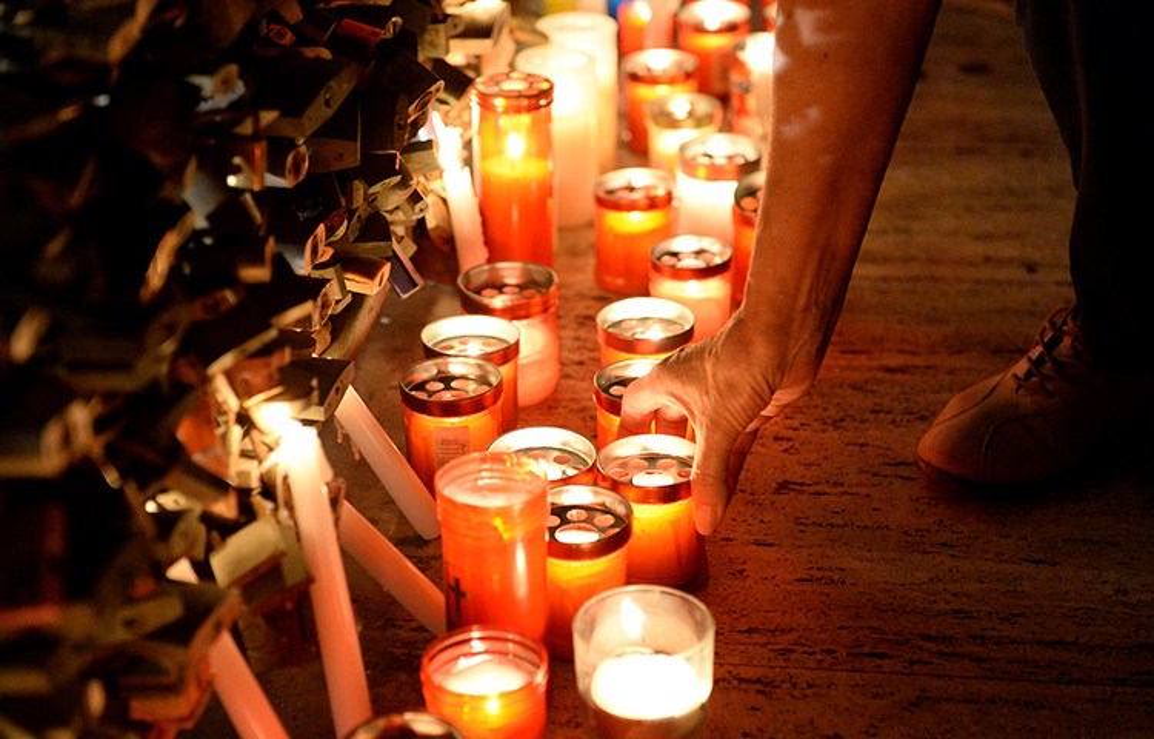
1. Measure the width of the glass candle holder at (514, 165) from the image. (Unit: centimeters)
6 cm
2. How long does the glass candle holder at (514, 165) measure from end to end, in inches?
6 in
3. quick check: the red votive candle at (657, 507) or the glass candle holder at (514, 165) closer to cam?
the red votive candle
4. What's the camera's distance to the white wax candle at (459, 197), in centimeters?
162 cm
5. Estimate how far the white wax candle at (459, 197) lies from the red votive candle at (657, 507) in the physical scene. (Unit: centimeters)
42 cm
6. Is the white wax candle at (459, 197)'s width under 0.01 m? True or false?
false
